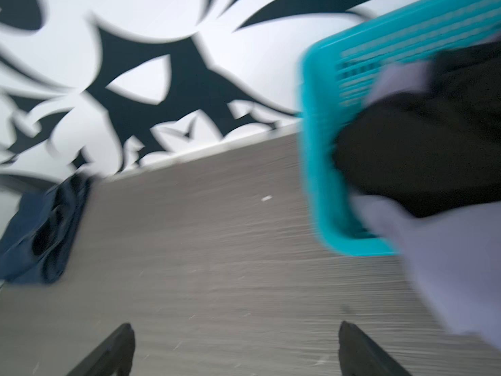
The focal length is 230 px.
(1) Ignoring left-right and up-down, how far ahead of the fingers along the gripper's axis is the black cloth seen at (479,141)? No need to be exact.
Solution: Approximately 15 cm.
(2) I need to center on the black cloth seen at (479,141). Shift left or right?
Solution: Right.
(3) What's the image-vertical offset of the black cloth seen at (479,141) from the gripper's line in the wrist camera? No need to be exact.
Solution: Up by 4 cm.
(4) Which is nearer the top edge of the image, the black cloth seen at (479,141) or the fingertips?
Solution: The black cloth seen at (479,141).
